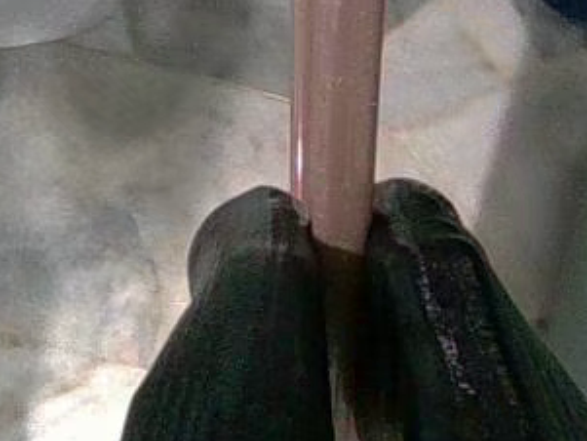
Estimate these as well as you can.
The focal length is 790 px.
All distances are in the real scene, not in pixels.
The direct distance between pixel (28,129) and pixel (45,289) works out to 0.159 meters.
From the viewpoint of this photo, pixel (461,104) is 0.869 meters away.
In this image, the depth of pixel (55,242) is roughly 0.726 meters.
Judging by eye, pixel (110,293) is 0.725 meters from the camera.
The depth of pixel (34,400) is 0.686 meters.
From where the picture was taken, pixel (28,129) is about 0.751 meters away.
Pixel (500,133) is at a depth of 0.870 meters.
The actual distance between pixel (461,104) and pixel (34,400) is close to 0.533 meters.
